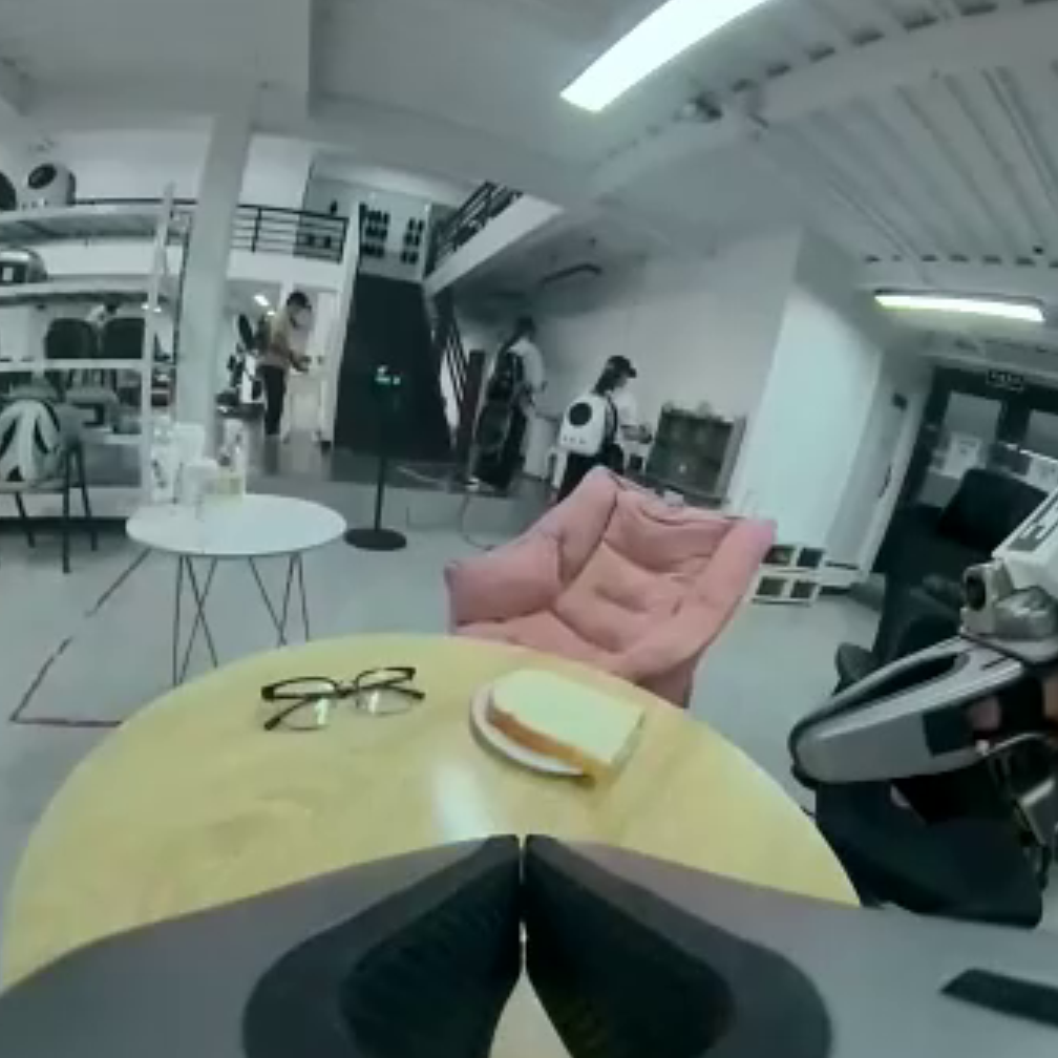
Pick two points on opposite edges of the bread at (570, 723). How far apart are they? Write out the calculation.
True size ≈ 13.1 cm
Edge pixels: (492, 694), (631, 746)
Apparent size = √((631 - 492)² + (746 - 694)²) = 148 px
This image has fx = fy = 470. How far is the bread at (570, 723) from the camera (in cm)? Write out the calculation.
Depth = focal length · true size / apparent size = 470 · 13.1 / 148 = 41.6 cm
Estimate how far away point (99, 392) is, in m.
2.152
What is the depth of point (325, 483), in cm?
325.5
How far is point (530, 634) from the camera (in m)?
1.290
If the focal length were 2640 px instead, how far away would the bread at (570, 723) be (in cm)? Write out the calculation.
Depth = focal length · true size / apparent size = 2640 · 13.1 / 148 = 233.7 cm
